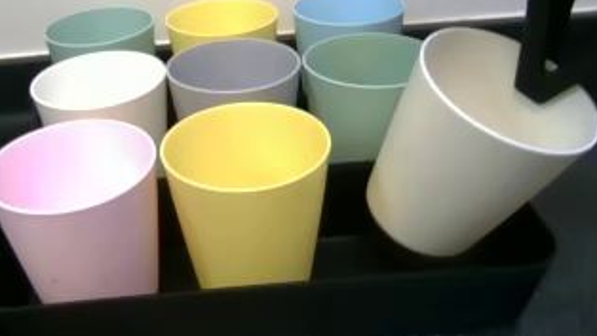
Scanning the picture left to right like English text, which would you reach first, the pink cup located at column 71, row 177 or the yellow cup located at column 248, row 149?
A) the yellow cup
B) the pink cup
B
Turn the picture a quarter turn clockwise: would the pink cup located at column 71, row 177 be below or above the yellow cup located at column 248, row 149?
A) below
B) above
B
